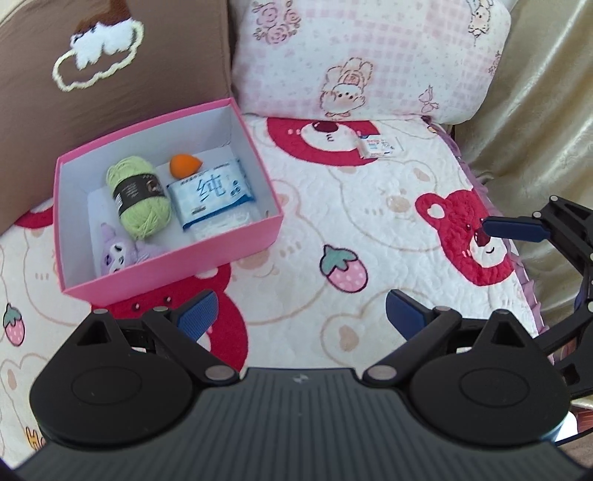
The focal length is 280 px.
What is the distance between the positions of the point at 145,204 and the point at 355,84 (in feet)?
1.365

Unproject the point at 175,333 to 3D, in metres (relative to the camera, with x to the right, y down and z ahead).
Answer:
(-0.039, 0.033, 0.076)

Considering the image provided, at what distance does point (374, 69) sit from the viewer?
44.7cm

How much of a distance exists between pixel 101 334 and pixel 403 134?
1.989ft

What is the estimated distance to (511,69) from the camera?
52.2 cm

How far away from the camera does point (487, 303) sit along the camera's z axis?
40.2cm

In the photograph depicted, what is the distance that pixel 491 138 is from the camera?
709 millimetres

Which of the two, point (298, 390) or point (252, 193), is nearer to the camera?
point (298, 390)

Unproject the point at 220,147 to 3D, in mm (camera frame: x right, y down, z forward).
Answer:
(-136, -140, 456)

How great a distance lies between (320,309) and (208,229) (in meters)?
0.193

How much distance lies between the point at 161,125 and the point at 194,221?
151mm

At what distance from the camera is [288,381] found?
0.183 ft

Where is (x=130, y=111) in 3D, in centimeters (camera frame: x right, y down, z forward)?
(-25.0, -17.4, 32.7)

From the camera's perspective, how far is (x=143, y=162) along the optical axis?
13.77 inches

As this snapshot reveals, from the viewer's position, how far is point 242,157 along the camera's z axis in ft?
1.353

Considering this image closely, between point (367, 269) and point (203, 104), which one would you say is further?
point (367, 269)

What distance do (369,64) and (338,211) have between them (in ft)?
0.932

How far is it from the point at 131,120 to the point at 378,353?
49.9 centimetres

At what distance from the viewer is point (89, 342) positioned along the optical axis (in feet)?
0.220

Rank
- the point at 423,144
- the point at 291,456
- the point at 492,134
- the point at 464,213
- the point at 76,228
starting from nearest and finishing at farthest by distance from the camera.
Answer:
the point at 291,456 < the point at 76,228 < the point at 464,213 < the point at 423,144 < the point at 492,134

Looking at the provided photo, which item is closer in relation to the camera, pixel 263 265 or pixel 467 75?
pixel 263 265

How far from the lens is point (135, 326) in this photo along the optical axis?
8.2 cm

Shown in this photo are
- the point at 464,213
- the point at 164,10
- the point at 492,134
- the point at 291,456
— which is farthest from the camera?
the point at 492,134
